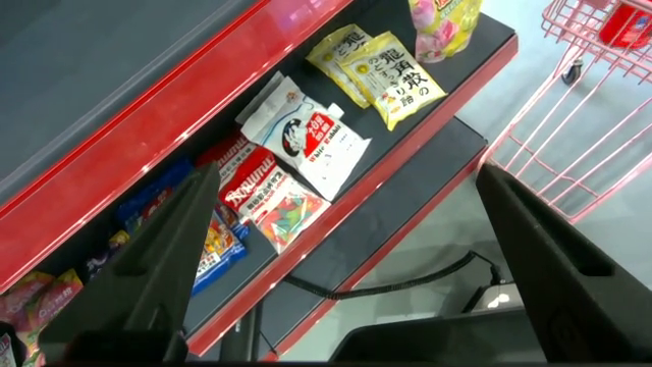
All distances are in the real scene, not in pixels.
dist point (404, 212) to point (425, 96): 0.423 meters
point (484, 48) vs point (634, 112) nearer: point (484, 48)
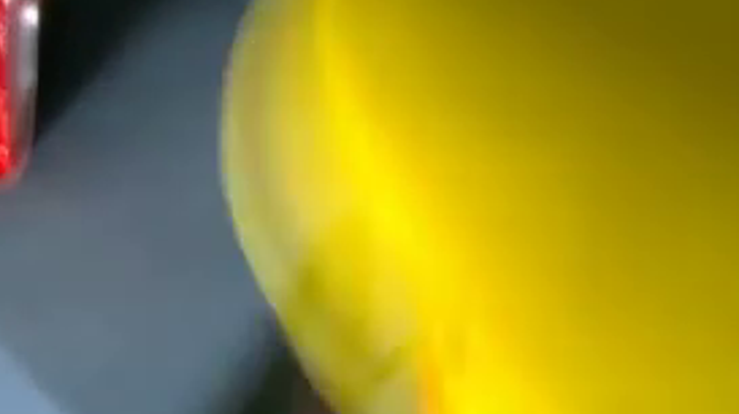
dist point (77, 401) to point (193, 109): 0.130 meters
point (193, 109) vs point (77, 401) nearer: point (77, 401)
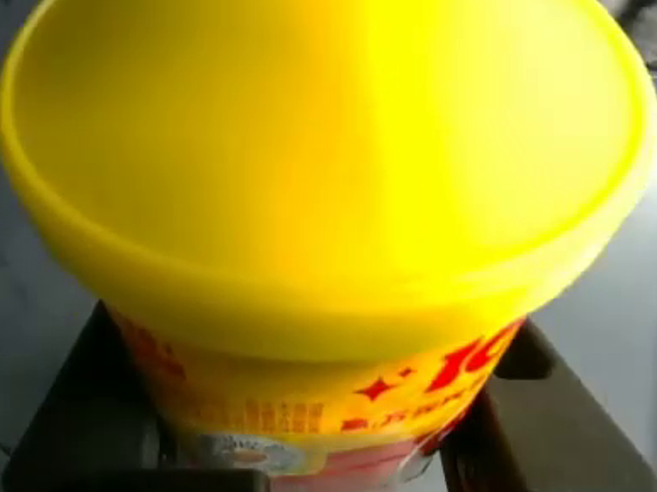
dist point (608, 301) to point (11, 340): 0.295 meters
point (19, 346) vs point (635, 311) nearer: point (19, 346)
